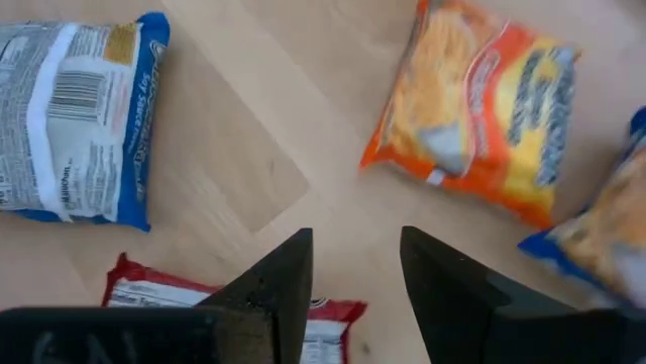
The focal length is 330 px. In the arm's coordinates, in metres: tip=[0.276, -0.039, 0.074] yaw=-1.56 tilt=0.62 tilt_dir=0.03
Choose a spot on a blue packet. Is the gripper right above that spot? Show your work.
Blue packet: at (593, 247)
Spot straight below the gripper: (344, 253)
Gap right in the picture ≈ 0.115 m
Gap up in the picture ≈ 0.001 m
Picture right, in the arm's axes = (cos(yaw), sin(yaw)) = (cos(-1.56), sin(-1.56)) = (0.011, -1.000)
Picture up, in the arm's axes = (-sin(yaw), cos(yaw)) = (1.000, 0.011)
Move = gap right · picture right + gap up · picture up = 0.115 · (0.011, -1.000) + 0.001 · (1.000, 0.011) = (0.002, -0.115) m
Goal = tip + move = (0.276, -0.039) + (0.002, -0.115) = (0.278, -0.154) m
Length of the move = √(0.002² + (-0.115)²) = 0.115 m
Lined up (within 0.02 m)? 0.115 ≥ 0.02, so no
